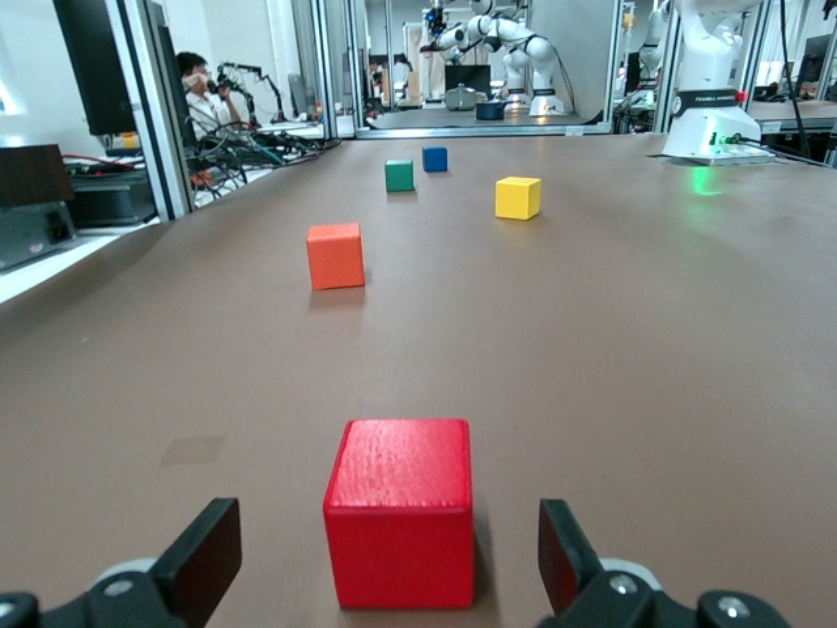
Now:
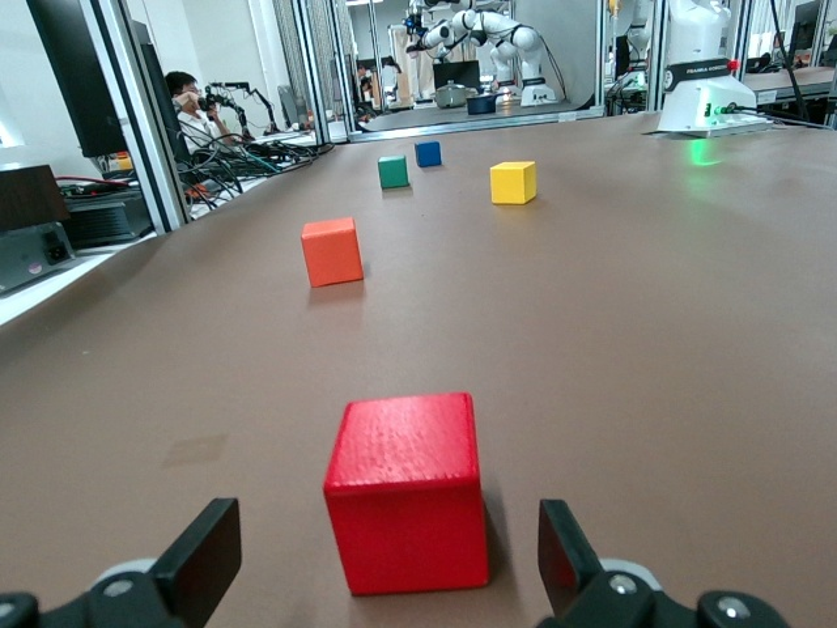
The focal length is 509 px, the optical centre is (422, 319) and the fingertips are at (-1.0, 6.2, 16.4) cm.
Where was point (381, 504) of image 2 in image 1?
[376, 525]
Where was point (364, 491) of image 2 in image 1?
[361, 512]
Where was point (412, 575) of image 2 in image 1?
[401, 593]
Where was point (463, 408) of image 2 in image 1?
[460, 436]
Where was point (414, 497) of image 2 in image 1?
[409, 520]
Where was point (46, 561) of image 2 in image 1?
[47, 556]
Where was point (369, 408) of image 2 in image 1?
[369, 428]
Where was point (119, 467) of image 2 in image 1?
[118, 463]
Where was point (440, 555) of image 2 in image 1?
[428, 576]
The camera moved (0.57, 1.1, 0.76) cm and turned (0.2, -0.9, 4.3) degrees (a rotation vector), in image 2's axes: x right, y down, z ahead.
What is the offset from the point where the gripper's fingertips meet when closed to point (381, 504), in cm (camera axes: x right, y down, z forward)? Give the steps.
Same point in image 1: (376, 525)
Lens distortion: small
With the camera's turn undone = (376, 525) rotated by (-0.2, 0.9, -4.3) degrees = (400, 529)
Parallax in y = 529 - 504 = 25 px
Pixels from centre = 529 - 319 = 210 px
Depth = (focal length · move down - pixels from centre · move ahead) / parallax = (509 · 1.1 - 210 · 0.76) / 25 = (559.9 - 159.6) / 25 = 400.3 / 25 = 16.0 cm
Right of the camera = (x - centre x) · depth / focal length = (381 - 422) · 16.0 / 509 = -1.3 cm
Down from the camera = (y - centre y) · depth / focal length = (504 - 319) · 16.0 / 509 = 5.8 cm
From the fingertips = (right, down, depth) - fingertips = (-1.3, 5.8, 16.0) - (-1.0, 6.2, 16.4) = (-0.3, -0.4, -0.4) cm
Would the fingertips close on that exact spot? yes
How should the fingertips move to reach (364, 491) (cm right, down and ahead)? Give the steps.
Same point in image 1: (361, 512)
Lens distortion: small
With the camera's turn undone = (361, 512) rotated by (-0.2, 0.9, -4.3) degrees = (384, 517)
Parallax in y = 517 - 491 = 26 px
Pixels from centre = 517 - 319 = 198 px
Depth = (focal length · move down - pixels from centre · move ahead) / parallax = (509 · 1.1 - 198 · 0.76) / 26 = (559.9 - 150.48) / 26 = 409.42 / 26 = 15.7 cm
Right of the camera = (x - centre x) · depth / focal length = (364 - 422) · 15.7 / 509 = -1.8 cm
Down from the camera = (y - centre y) · depth / focal length = (491 - 319) · 15.7 / 509 = 5.3 cm
From the fingertips = (right, down, depth) - fingertips = (-1.8, 5.3, 15.7) - (-1.0, 6.2, 16.4) = (-0.8, -0.9, -0.7) cm
Would the fingertips close on that exact spot? yes
